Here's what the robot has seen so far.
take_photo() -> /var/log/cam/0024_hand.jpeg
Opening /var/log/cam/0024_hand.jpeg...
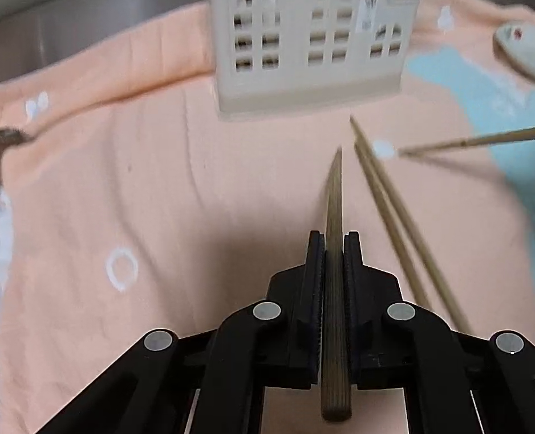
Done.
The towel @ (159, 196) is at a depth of 9.9 inches.
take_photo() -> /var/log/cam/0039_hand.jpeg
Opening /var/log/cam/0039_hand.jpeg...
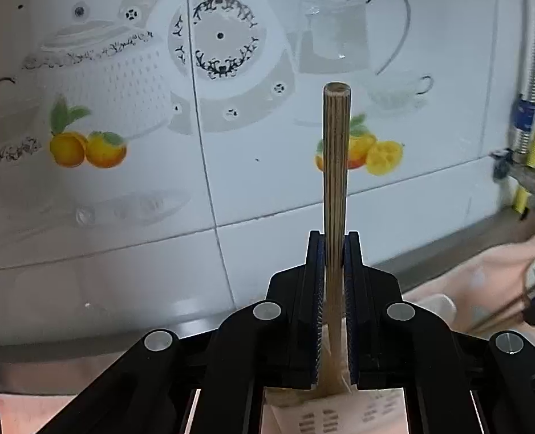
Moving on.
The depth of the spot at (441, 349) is 2.6 inches.
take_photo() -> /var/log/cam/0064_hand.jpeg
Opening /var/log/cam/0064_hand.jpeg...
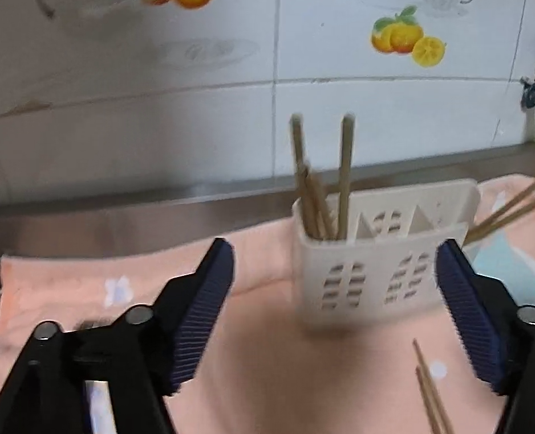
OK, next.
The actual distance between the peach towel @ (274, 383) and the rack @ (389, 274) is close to 6.0 inches.
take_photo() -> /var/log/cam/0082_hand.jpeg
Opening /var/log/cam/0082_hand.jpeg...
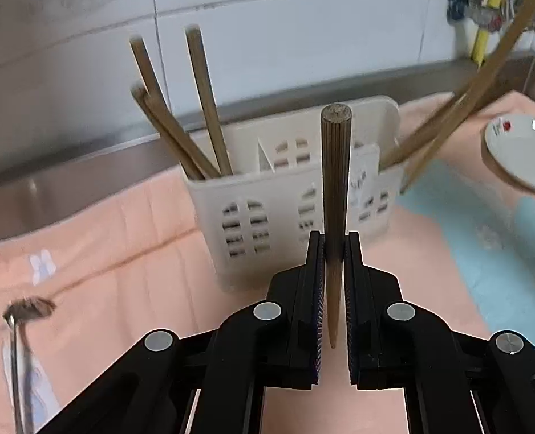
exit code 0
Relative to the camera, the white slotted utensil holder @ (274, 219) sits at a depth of 11.1 inches.
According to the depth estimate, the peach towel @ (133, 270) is 14.0 inches from the camera.
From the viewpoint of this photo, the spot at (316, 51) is 13.9 inches away.
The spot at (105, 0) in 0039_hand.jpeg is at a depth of 7.6 inches.
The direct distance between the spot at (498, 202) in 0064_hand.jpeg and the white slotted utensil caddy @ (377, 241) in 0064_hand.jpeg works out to 13.1 inches.
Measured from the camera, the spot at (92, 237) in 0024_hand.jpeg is 9.0 inches away.
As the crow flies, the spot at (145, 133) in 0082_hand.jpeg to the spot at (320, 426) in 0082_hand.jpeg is 12.1 inches.
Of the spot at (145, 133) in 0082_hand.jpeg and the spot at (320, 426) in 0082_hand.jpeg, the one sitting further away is the spot at (145, 133) in 0082_hand.jpeg.
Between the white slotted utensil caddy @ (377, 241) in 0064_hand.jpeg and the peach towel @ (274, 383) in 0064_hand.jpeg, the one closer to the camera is the white slotted utensil caddy.
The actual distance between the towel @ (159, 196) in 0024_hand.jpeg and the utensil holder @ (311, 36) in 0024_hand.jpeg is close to 6.8 inches.
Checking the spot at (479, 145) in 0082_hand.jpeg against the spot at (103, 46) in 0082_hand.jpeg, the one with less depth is the spot at (103, 46) in 0082_hand.jpeg.
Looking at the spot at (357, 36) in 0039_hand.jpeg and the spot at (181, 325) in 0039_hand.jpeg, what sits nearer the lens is the spot at (357, 36) in 0039_hand.jpeg.
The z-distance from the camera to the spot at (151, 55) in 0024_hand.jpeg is 12.2 inches.
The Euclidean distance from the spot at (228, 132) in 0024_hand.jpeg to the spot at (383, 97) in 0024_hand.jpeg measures 6.3 inches.
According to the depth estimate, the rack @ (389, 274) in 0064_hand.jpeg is 11.8 inches from the camera.
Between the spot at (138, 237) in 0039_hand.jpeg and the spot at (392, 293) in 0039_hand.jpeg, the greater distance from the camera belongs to the spot at (138, 237) in 0039_hand.jpeg.
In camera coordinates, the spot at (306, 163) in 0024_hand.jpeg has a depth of 10.6 inches.
